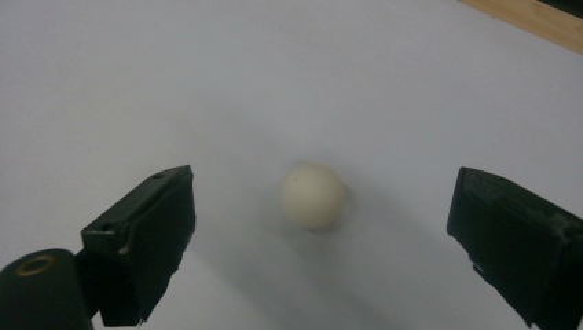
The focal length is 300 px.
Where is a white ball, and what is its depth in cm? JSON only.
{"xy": [312, 189], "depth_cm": 16.8}
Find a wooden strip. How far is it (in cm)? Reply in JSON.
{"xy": [536, 17], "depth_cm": 32.3}
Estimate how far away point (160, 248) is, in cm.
7.1
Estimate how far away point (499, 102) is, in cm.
25.1
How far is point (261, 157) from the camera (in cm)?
21.5
